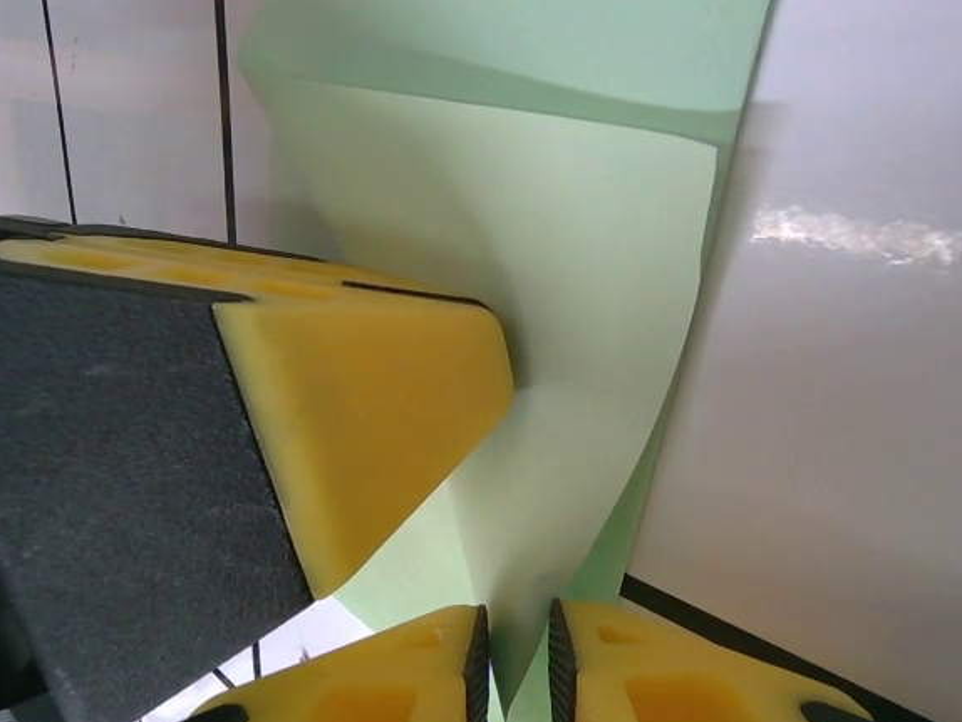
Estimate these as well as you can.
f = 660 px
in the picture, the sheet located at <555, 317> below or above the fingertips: above
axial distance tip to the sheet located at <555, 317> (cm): 2.2
